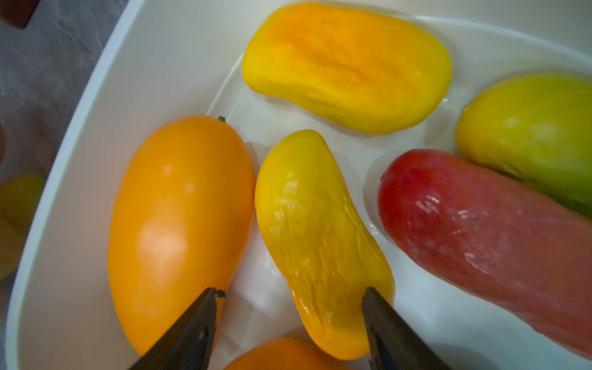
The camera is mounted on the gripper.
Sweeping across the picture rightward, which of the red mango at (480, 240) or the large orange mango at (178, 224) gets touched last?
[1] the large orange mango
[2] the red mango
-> 2
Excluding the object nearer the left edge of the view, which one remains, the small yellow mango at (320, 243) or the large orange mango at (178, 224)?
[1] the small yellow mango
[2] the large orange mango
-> 1
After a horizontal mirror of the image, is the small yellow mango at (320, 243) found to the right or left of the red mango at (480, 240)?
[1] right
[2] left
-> 1
